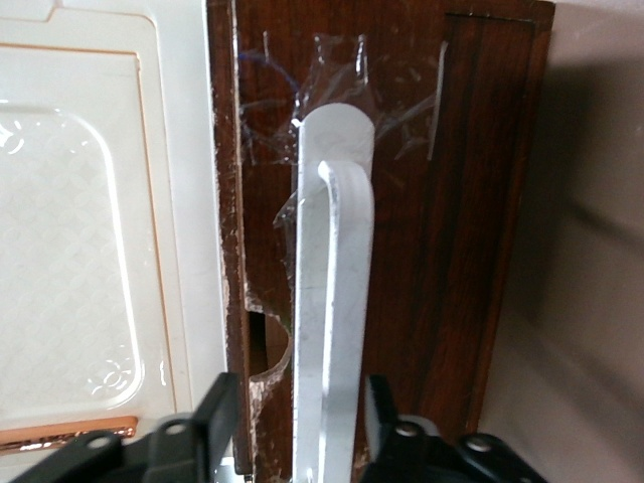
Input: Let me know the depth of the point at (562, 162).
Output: Approx. 23.4 cm.
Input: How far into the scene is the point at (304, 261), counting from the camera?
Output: Approx. 16.1 cm.
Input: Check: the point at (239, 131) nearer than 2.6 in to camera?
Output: No.
